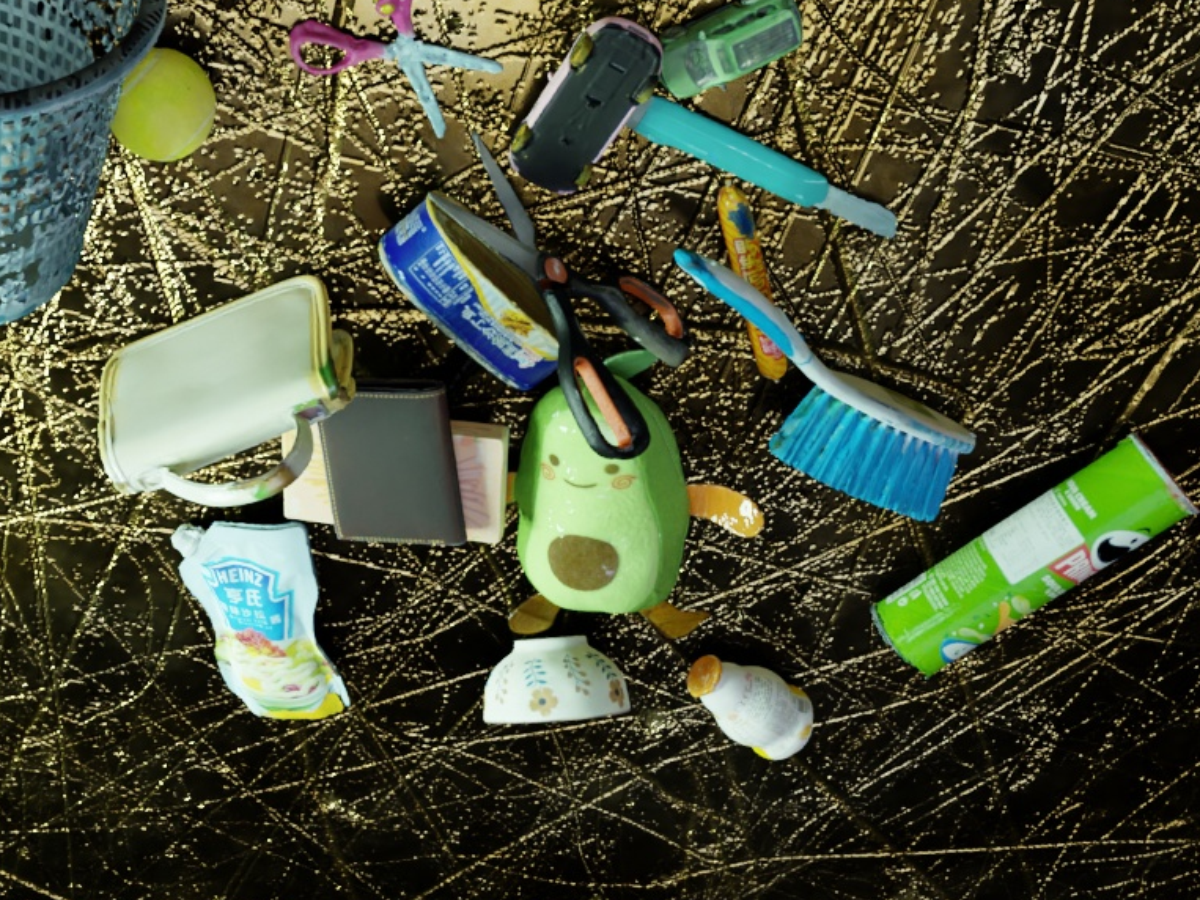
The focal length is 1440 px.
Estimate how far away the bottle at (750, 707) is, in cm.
116.1
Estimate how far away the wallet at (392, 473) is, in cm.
97.7
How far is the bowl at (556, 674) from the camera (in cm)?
112.0
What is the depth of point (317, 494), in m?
0.993
